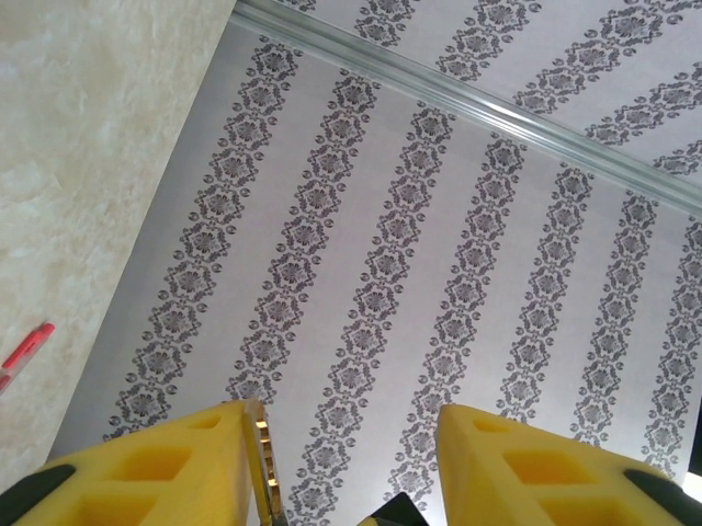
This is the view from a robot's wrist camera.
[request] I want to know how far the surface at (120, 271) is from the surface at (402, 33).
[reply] approx. 0.508 m
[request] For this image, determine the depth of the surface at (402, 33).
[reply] approx. 0.625 m
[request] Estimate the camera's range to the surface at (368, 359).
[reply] approx. 0.650 m
